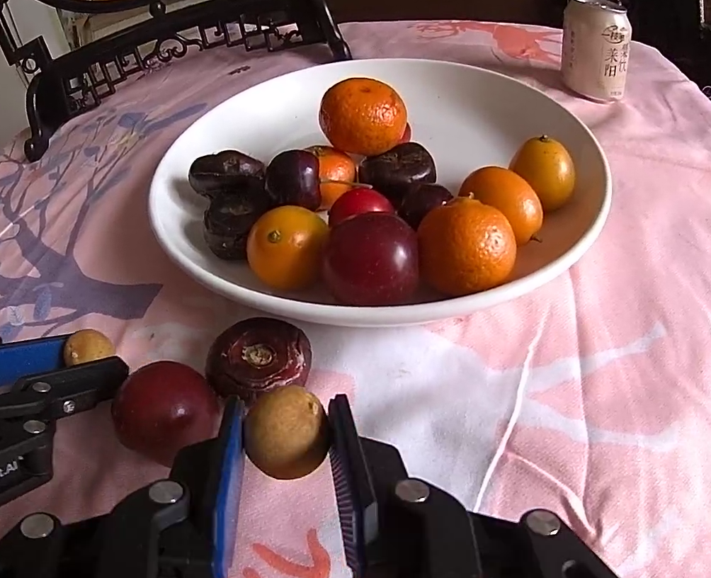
Q: Measure the straight-line distance from point x=664, y=350 to point x=459, y=458. Give it in cm. A rough figure will do.
A: The estimated distance from point x=459, y=458 to point x=664, y=350 is 11 cm.
Q: Tell me the distance from the camera to point x=176, y=363. Give it in cm. A rough figure will do.
A: The distance from the camera to point x=176, y=363 is 15 cm.
Q: Point x=383, y=114 is how far from the camera (cm)? A rough figure will do.
A: From the lens, point x=383, y=114 is about 20 cm away.
Q: Tell me how far into the scene point x=459, y=458 sits, measured from the camera. Give it in cm. A rough figure will do.
A: From the look of it, point x=459, y=458 is 14 cm from the camera.
Q: In terms of distance to the camera, which is greater: point x=650, y=223 or point x=664, y=350?
A: Between point x=650, y=223 and point x=664, y=350, the one lying at greater depth is point x=650, y=223.
Q: I want to know how far point x=505, y=467 is from point x=383, y=114. Give it in cm. A rough figure will do.
A: From point x=505, y=467 to point x=383, y=114 it is 17 cm.
